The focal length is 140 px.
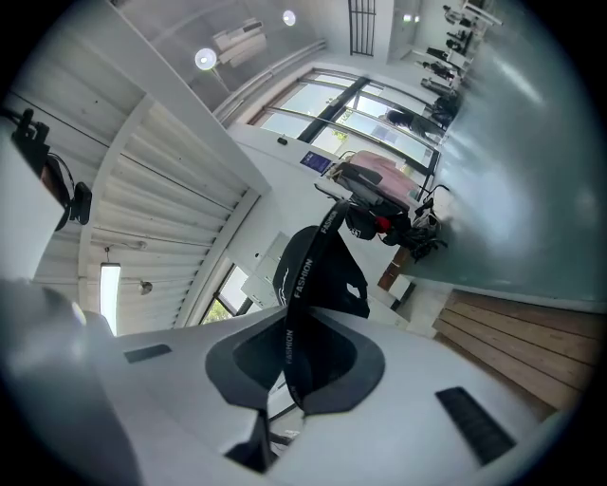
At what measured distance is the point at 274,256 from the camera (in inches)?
66.33

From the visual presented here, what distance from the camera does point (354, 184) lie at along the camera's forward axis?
1504 millimetres

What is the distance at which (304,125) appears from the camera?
2911mm

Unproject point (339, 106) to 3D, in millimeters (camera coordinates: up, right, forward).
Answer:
(3198, 985, 2704)

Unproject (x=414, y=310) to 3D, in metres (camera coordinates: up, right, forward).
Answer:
(-0.855, 1.366, 1.309)

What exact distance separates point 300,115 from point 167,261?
407.5 centimetres

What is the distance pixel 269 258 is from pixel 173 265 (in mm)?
1608

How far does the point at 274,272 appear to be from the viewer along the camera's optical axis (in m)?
1.66

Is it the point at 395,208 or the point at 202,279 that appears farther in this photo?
the point at 202,279

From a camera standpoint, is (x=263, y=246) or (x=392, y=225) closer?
(x=392, y=225)

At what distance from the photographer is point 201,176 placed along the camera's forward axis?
5.010 ft

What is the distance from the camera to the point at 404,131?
232.2 cm

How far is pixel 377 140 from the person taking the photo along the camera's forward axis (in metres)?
2.42

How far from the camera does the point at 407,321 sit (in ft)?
4.15

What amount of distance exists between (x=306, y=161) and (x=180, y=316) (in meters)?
3.89

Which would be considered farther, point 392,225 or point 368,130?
point 368,130

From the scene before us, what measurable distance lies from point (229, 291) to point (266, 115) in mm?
4676
